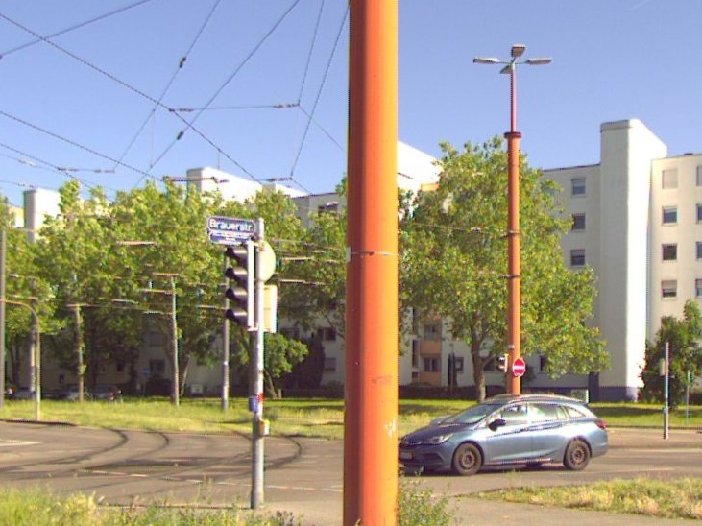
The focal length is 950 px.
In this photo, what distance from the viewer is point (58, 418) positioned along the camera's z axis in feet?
129

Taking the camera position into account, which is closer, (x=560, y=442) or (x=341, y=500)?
(x=341, y=500)

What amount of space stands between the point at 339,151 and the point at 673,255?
68688 millimetres

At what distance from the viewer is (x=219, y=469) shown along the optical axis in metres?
18.6

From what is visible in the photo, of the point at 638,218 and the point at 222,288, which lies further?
the point at 638,218

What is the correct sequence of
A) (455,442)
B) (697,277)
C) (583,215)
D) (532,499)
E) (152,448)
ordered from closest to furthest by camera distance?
(532,499)
(455,442)
(152,448)
(697,277)
(583,215)

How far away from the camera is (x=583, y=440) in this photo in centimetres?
1935

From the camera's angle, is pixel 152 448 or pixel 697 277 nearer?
pixel 152 448

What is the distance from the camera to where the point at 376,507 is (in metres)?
7.47

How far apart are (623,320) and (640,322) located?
3.17 meters

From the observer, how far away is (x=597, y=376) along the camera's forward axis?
69672mm

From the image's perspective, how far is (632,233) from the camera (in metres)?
70.1

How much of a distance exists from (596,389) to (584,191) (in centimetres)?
1602

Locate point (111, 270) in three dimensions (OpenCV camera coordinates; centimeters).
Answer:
(-1687, 65, 6916)

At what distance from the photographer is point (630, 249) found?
69.9 m

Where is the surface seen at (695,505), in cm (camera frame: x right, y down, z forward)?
(437, 293, 1146)

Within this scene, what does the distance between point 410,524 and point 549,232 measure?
57710mm

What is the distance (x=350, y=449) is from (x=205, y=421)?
31.0 metres

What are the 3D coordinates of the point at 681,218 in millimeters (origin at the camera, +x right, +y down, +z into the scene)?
(25412, -3294, 71751)

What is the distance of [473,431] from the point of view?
60.0 feet

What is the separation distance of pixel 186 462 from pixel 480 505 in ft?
34.2

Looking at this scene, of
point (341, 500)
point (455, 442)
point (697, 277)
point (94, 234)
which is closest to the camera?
point (341, 500)

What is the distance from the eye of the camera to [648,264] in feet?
239
